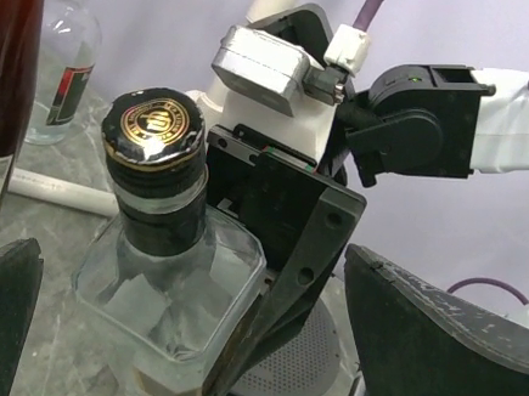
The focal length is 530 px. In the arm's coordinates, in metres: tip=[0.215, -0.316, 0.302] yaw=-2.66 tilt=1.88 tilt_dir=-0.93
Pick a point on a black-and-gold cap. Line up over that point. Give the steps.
Black-and-gold cap: at (155, 131)
Where the gripper would land: below the image
Error right in the image ≈ -0.023 m
Error up in the image ≈ 0.013 m
Image right, in the arm's axes = (cos(yaw), sin(yaw)) = (cos(-2.66), sin(-2.66)) = (-0.886, -0.463)
Image up, in the arm's axes = (-sin(yaw), cos(yaw)) = (0.463, -0.886)
Move = error right × image right + error up × image up = -0.023 × (-0.886, -0.463) + 0.013 × (0.463, -0.886) = (0.026, -0.001) m
New position = tip + move = (0.215, -0.316) + (0.026, -0.001) = (0.241, -0.317) m
Distance to move = √(0.026² + (-0.001)²) = 0.026 m
Lined up before moving (within 0.02 m)? 0.026 ≥ 0.02, so no
